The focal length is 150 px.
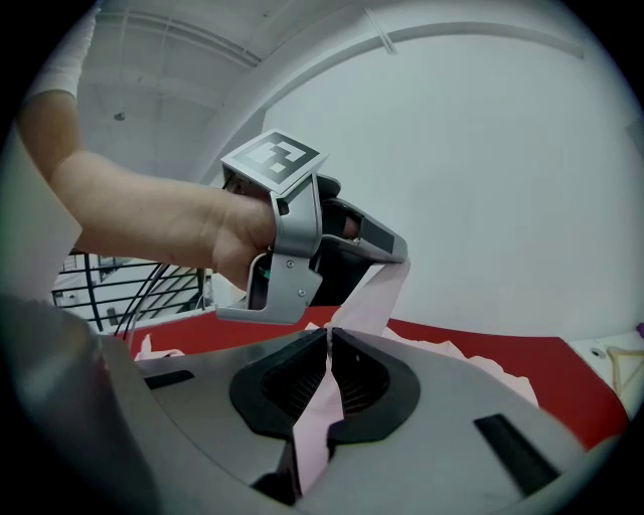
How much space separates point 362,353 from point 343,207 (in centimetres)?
11.1

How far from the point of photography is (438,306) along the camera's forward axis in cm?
39.9

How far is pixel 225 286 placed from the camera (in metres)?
0.576

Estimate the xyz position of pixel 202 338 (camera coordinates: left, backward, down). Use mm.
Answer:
(342, -310, 224)

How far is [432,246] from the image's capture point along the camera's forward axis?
1.334ft

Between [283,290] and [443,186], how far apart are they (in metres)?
0.516

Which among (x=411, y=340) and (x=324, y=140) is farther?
(x=324, y=140)

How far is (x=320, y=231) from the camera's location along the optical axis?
4.40 inches

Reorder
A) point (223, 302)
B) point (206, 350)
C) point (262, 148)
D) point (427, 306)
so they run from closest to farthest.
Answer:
point (262, 148) < point (206, 350) < point (427, 306) < point (223, 302)

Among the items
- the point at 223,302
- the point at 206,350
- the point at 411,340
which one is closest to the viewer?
the point at 206,350

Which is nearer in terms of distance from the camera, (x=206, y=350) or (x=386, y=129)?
(x=206, y=350)

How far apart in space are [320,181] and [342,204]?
0.090ft

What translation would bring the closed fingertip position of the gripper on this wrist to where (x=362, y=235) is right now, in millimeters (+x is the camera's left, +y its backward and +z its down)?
(-37, -25, -71)

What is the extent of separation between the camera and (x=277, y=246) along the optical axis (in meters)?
0.111

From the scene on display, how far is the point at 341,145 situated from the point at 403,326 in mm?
726

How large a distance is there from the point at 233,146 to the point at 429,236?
6.934ft

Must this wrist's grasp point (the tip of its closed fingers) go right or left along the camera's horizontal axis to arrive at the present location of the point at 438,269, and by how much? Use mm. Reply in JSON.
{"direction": "right", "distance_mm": 334}

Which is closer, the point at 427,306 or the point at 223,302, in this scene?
the point at 427,306

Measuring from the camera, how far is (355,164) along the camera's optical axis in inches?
20.89

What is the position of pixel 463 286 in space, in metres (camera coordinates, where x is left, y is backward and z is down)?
(-0.394, -0.356, 0.090)

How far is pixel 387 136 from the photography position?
44.9cm

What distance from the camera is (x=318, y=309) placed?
558 mm

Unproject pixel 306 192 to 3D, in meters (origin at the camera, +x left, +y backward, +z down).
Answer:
(0.017, -0.111, -0.048)

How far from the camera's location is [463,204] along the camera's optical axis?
0.344 meters

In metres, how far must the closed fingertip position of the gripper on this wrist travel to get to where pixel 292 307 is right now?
0.027

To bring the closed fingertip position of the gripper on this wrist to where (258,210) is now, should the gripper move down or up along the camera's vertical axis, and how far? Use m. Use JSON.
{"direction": "up", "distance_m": 0.089}

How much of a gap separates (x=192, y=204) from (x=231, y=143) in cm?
198.9
